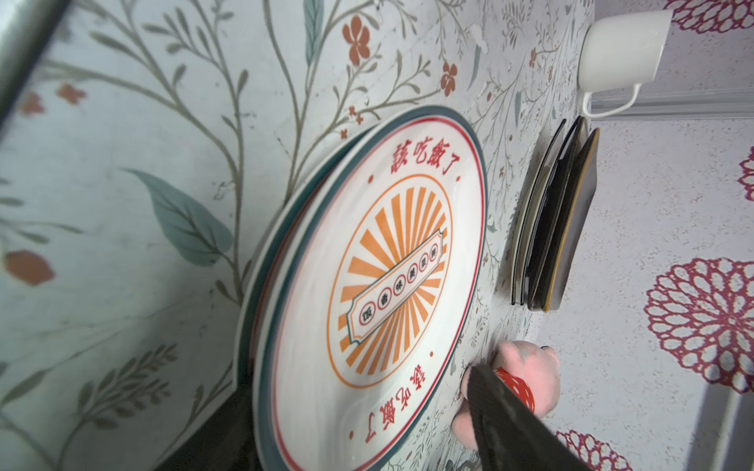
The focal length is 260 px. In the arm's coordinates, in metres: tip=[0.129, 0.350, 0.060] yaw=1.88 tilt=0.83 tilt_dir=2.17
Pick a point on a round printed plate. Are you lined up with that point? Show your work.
Round printed plate: pixel (373, 290)
Where the gripper would land if it went straight down: (327, 345)
Error right in the image: about 0.030 m
Error up in the image: about 0.014 m
Image right, in the arm's axes = (cos(yaw), sin(yaw)) = (cos(1.88), sin(1.88)) = (-0.304, 0.953)
Image up, in the arm's axes = (-sin(yaw), cos(yaw)) = (-0.953, -0.304)
Move = error right * image right + error up * image up = 0.030 * (-0.304, 0.953) + 0.014 * (-0.953, -0.304) = (-0.022, 0.024) m
Target = tip + move = (0.129, 0.350) + (-0.022, 0.024) = (0.107, 0.374) m
Length of the move = sqrt((-0.022)^2 + 0.024^2) = 0.033 m
Lined up (within 0.02 m)? 0.033 >= 0.02, so no
